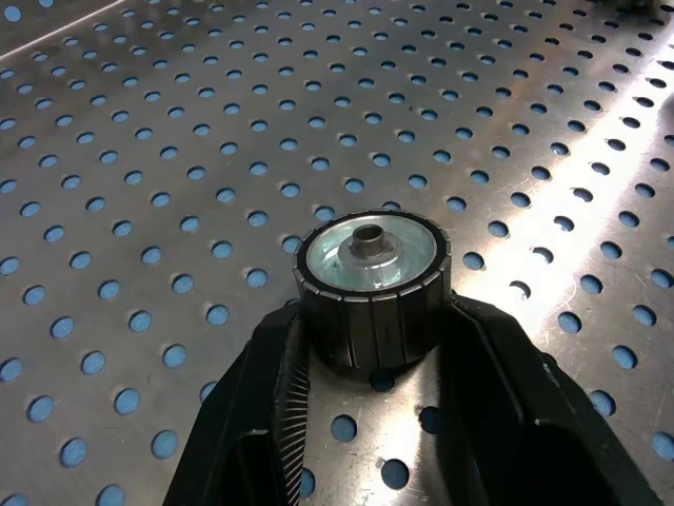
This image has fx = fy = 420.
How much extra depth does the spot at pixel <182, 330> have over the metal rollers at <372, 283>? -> 3 cm
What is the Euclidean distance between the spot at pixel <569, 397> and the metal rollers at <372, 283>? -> 4 cm
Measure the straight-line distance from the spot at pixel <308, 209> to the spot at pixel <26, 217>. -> 10 cm
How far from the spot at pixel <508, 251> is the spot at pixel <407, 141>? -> 6 cm
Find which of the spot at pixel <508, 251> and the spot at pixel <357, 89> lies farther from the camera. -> The spot at pixel <357, 89>
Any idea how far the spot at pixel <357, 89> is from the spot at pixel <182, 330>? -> 12 cm
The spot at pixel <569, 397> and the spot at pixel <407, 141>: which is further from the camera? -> The spot at pixel <407, 141>
